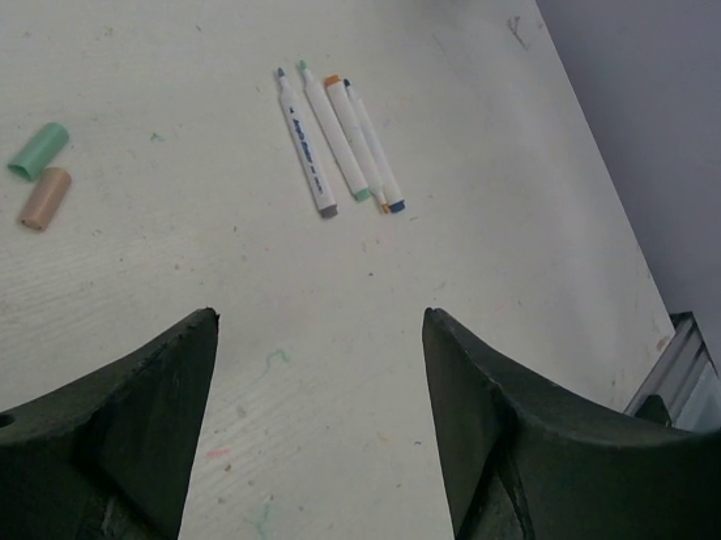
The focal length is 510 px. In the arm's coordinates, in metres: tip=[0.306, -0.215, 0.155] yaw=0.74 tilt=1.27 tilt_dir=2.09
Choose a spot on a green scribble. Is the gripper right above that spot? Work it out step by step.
Green scribble: pixel (265, 517)
Where the gripper would land: (161, 359)
Offset right in the image ~ 0.067 m
Offset up in the image ~ -0.078 m
Image right, in the arm's axes = (cos(yaw), sin(yaw)) = (cos(0.74), sin(0.74)) = (0.738, 0.674)
Image up, in the arm's axes = (-sin(yaw), cos(yaw)) = (-0.674, 0.738)
Move = offset right * image right + offset up * image up = 0.067 * (0.738, 0.674) + (-0.078) * (-0.674, 0.738) = (0.102, -0.012) m
New position = tip + move = (0.306, -0.215) + (0.102, -0.012) = (0.408, -0.227) m
Length of the move = sqrt(0.102**2 + (-0.012)**2) = 0.103 m
Lined up (within 0.02 m)? 0.103 >= 0.02, so no
